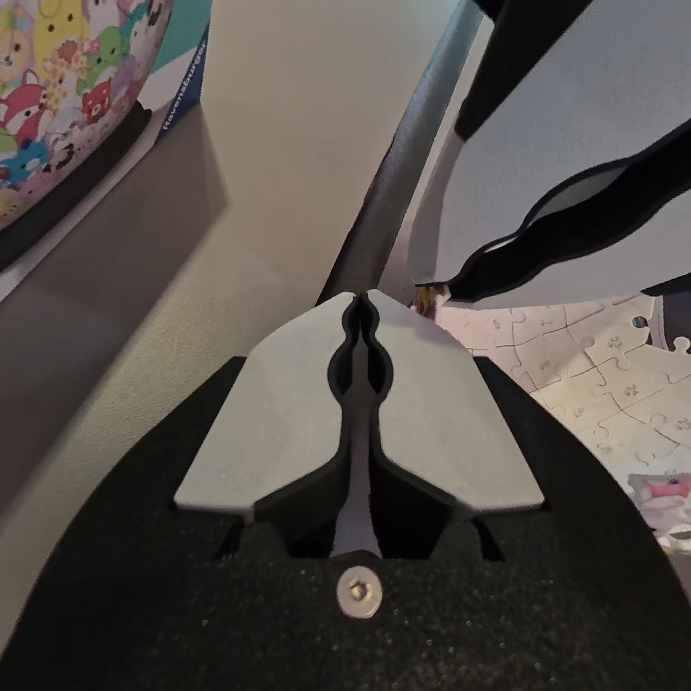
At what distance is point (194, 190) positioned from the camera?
159 mm

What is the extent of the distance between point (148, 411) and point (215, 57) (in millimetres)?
169

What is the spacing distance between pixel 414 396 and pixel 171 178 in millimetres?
137

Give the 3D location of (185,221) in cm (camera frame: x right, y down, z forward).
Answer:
(-6.3, -5.0, 15.4)

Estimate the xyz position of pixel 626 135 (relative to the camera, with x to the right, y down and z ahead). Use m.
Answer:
(0.050, -0.037, 0.064)

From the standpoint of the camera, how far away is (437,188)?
0.290 ft

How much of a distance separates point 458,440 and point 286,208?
0.456 feet

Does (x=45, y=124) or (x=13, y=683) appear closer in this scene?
(x=13, y=683)

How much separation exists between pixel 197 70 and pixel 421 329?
14.1 centimetres

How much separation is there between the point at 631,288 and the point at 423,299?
0.06 meters

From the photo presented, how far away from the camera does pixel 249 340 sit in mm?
152

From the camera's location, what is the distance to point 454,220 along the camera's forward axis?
90 millimetres

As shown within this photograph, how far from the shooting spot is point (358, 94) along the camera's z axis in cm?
21.6

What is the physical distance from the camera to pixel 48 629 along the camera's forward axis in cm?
5.3

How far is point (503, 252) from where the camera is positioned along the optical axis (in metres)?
0.10

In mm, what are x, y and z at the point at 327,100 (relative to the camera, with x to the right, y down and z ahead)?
(-9, -135, 205)

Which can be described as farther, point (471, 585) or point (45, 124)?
point (45, 124)

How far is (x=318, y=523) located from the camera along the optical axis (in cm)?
7.6

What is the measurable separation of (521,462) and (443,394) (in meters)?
0.02

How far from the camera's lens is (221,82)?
0.18 meters
